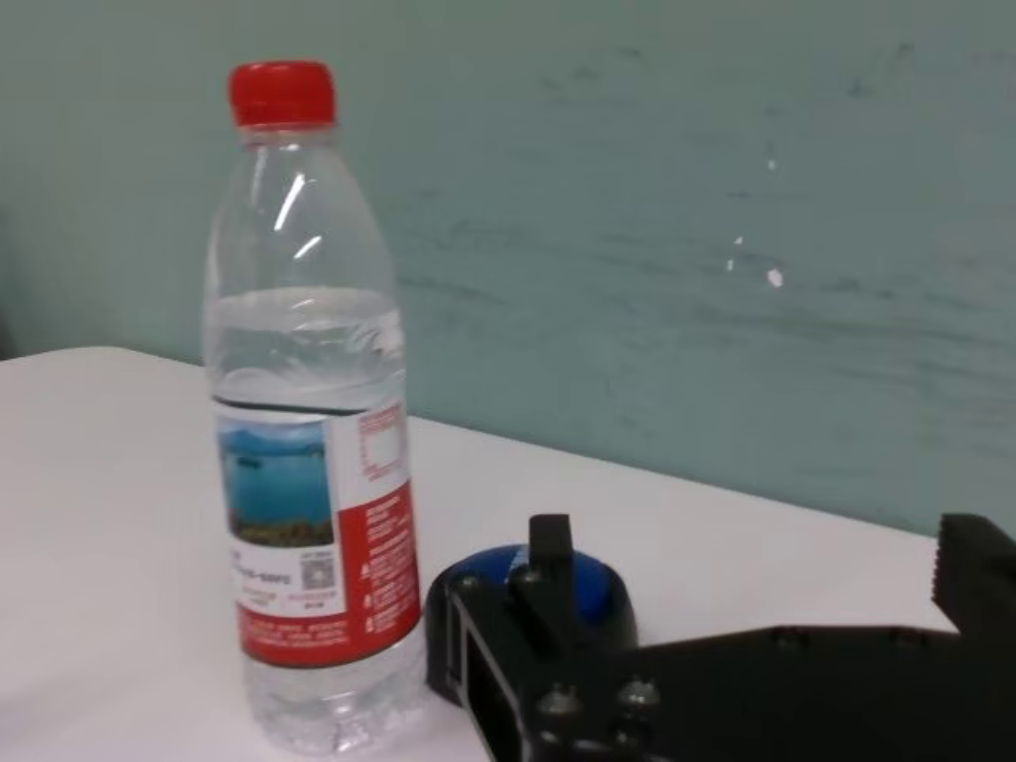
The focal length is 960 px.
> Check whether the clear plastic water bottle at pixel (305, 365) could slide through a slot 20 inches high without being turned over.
yep
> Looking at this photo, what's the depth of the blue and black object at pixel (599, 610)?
I'd estimate 14.0 inches.
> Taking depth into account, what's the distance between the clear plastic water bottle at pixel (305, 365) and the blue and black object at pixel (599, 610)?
5.7 inches or so.
